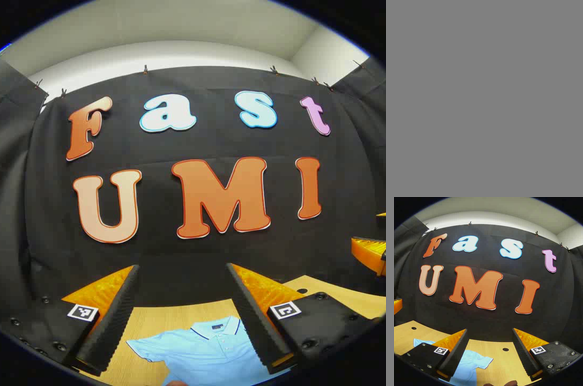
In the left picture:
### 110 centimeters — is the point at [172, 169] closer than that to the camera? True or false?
True.

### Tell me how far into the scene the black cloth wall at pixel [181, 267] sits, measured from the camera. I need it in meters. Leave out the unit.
0.615

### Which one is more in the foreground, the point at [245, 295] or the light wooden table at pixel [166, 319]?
point at [245, 295]

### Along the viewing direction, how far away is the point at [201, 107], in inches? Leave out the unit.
27.1

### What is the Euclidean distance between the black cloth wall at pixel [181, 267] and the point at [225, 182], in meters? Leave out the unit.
0.416

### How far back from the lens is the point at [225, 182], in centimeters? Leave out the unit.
65.3

